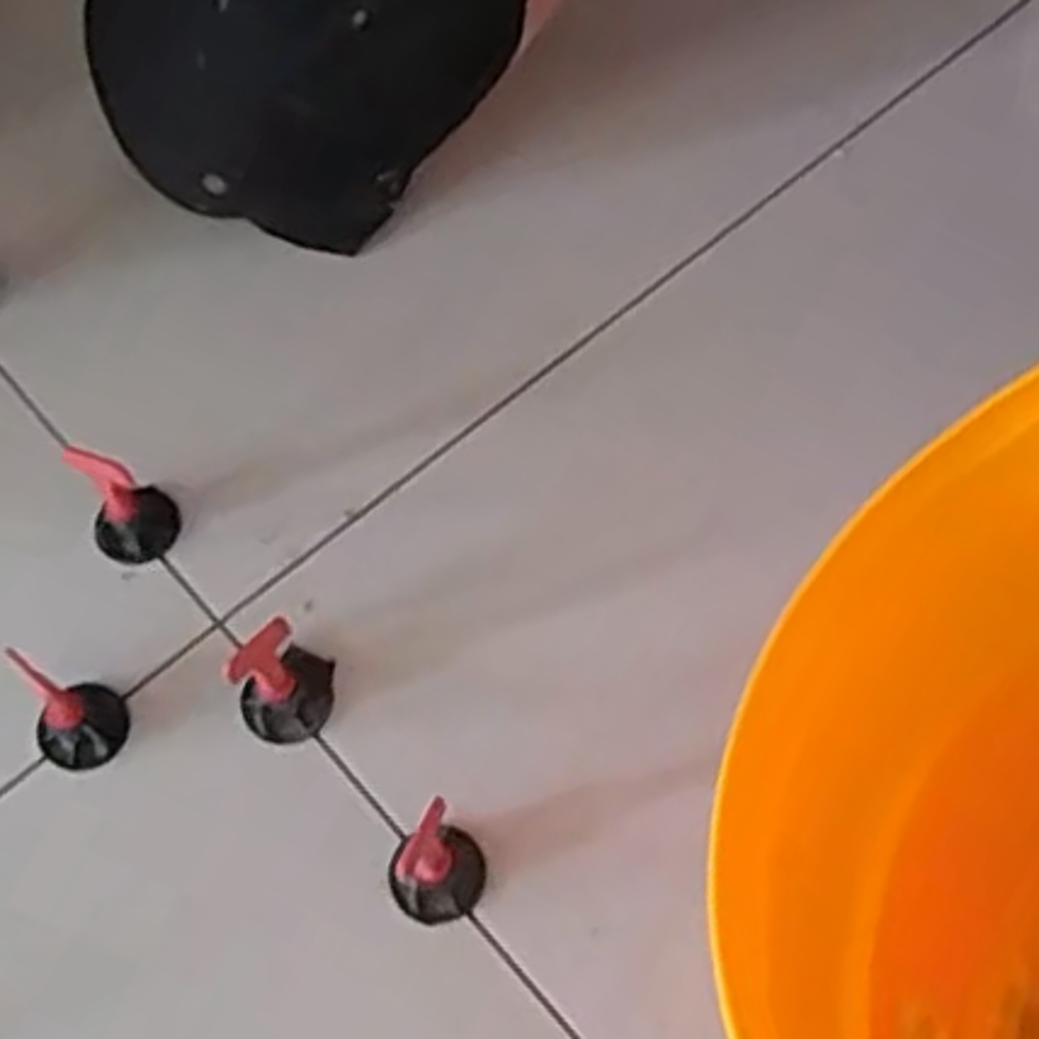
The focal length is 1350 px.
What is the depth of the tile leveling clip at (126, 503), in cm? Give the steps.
Endpoints: (62, 458), (179, 534)
Real size ≈ 4.9 cm
Size in pixels = √((179 - 62)² + (534 - 458)²) = 140 px
Distance = focal length × real size / size in pixels = 1350 × 4.9 / 140 = 47.3 cm
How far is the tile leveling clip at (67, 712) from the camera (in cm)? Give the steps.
Endpoints: (7, 656), (126, 703)
Real size ≈ 4.2 cm
Size in pixels = √((126 - 7)² + (703 - 656)²) = 128 px
Distance = focal length × real size / size in pixels = 1350 × 4.2 / 128 = 44.3 cm
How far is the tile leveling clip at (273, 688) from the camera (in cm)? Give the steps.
Endpoints: (236, 648), (324, 727)
Real size ≈ 3.9 cm
Size in pixels = √((324 - 236)² + (727 - 648)²) = 118 px
Distance = focal length × real size / size in pixels = 1350 × 3.9 / 118 = 44.6 cm
